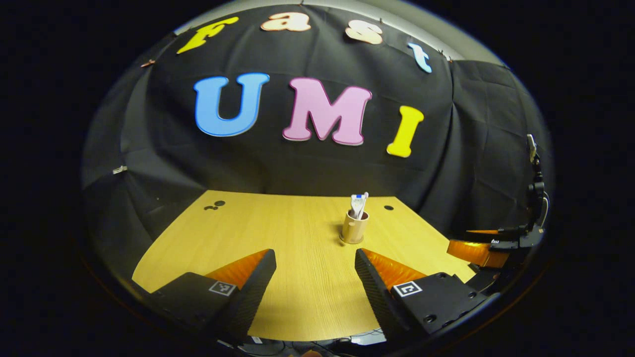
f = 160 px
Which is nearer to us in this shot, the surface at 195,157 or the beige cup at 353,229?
the beige cup at 353,229
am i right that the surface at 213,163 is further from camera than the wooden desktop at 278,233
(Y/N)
Y
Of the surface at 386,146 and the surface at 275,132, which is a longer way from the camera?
the surface at 386,146
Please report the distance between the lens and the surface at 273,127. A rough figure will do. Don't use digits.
fifty-nine centimetres
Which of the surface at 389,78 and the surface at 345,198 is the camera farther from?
the surface at 345,198
